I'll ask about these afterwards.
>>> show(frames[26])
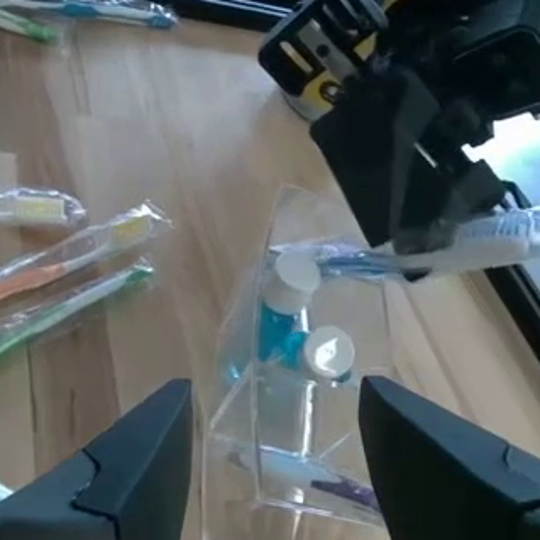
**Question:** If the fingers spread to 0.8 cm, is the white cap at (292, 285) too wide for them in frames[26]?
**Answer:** Yes.

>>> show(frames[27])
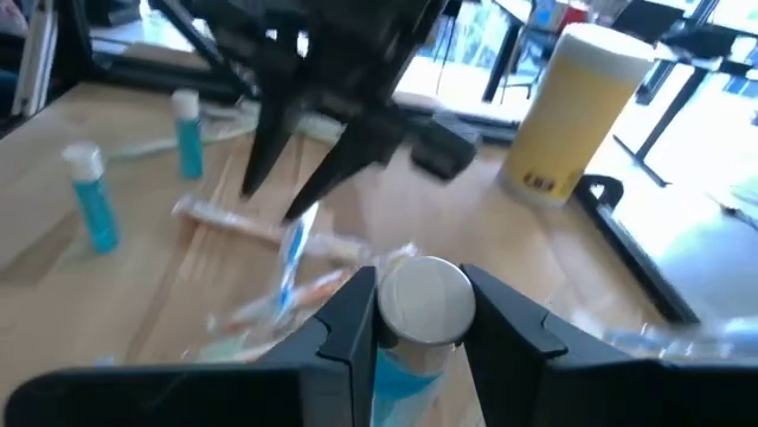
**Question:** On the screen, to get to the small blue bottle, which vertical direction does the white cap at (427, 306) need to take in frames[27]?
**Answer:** Up.

